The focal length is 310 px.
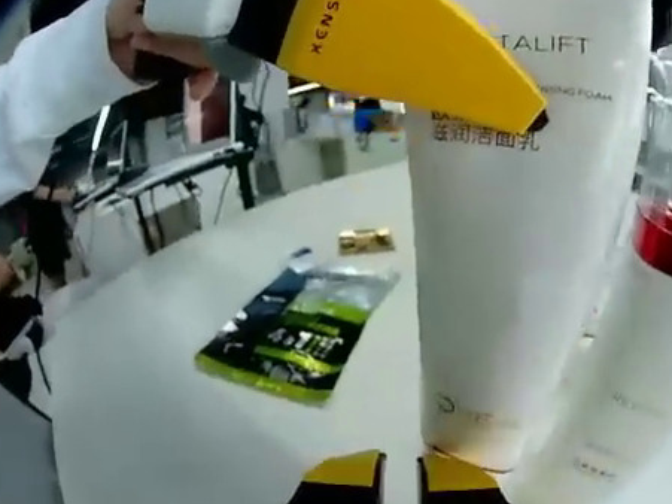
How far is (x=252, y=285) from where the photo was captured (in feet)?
1.043

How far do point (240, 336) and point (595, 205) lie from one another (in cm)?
23.9

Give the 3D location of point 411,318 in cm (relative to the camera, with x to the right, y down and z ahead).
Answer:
(5.7, 5.0, 22.7)

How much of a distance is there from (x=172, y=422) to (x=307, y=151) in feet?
11.949

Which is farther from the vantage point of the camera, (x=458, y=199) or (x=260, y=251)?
(x=260, y=251)

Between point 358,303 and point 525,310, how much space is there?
0.194 meters

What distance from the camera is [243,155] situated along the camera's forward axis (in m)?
0.678

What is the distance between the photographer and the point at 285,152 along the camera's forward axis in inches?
143.72

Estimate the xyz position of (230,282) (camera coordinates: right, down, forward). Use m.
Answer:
(-0.118, 0.030, 0.334)

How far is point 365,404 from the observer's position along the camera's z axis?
161 millimetres

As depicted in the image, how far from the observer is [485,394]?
77 millimetres

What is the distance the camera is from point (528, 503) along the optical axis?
0.084 metres

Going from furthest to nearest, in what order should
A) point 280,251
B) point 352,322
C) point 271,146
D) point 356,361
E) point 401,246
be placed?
point 271,146 > point 280,251 > point 401,246 > point 352,322 > point 356,361

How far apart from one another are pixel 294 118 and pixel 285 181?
0.845 metres

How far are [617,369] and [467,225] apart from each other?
0.051 meters

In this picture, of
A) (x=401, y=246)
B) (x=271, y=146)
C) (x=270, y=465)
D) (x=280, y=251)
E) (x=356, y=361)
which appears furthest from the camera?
(x=271, y=146)

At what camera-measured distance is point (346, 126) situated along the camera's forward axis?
121.51 inches

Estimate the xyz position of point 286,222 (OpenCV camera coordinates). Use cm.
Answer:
(-7.9, -4.7, 50.0)

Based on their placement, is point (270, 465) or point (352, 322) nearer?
point (270, 465)

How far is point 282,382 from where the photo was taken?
0.605ft

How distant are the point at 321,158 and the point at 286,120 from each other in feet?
2.633

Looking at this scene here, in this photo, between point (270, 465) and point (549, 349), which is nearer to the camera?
point (549, 349)

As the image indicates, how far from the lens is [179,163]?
0.621 m
